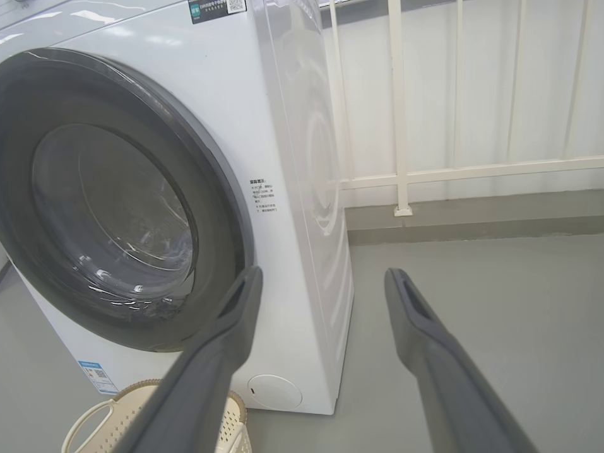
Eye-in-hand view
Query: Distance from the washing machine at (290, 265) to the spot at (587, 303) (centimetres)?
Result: Around 83.7 centimetres.
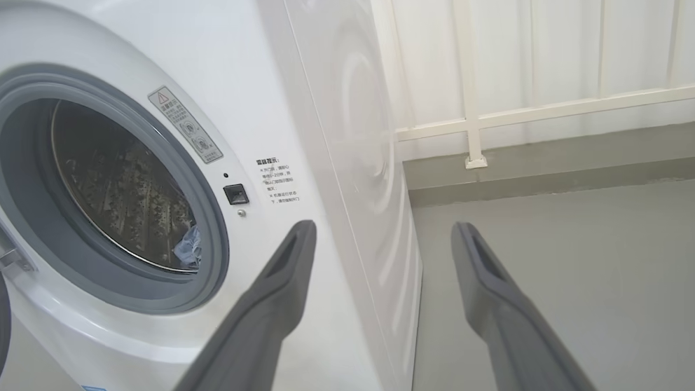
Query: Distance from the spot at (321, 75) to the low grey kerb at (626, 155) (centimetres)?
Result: Around 111.6 centimetres.
